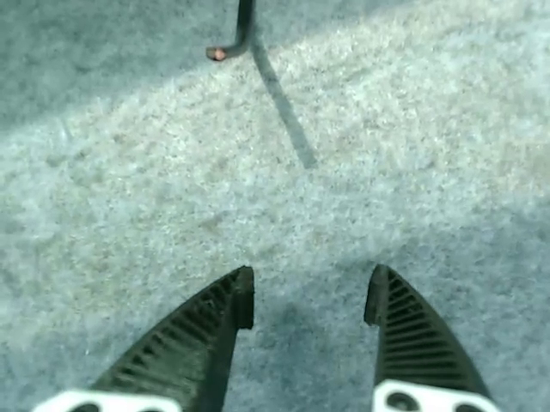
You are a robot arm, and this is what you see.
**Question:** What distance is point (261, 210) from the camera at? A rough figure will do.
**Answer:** 14 cm

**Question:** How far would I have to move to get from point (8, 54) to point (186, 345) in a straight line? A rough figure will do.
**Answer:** 15 cm

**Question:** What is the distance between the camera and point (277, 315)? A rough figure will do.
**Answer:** 13 cm

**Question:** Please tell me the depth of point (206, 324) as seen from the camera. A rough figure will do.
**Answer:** 10 cm

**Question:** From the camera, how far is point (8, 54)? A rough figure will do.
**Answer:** 16 cm

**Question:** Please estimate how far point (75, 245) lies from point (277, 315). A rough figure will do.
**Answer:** 8 cm

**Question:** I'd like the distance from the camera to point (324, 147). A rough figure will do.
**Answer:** 14 cm

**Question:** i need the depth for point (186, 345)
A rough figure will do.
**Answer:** 9 cm

